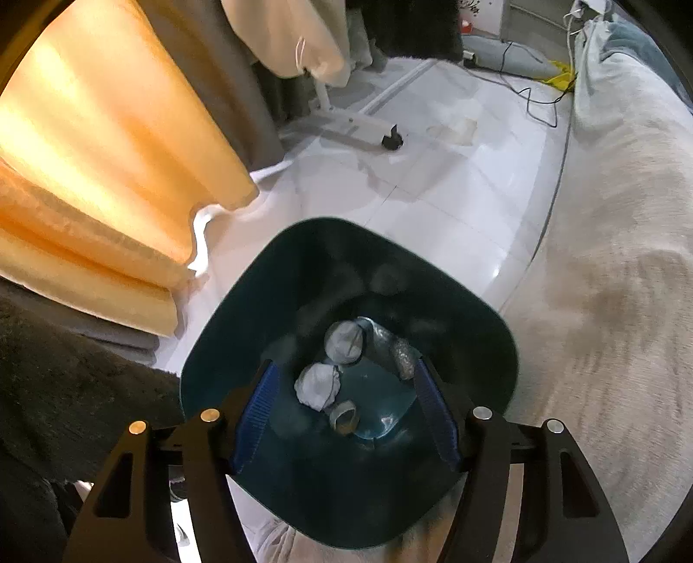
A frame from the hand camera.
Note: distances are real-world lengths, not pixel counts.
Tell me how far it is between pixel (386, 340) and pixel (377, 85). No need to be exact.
They're about 76 cm apart.

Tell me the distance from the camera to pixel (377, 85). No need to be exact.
Close to 65 cm.

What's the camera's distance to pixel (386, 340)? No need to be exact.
Close to 43 cm.

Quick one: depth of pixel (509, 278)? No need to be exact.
44 cm.

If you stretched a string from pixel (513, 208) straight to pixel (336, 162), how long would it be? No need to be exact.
They're about 42 cm apart.

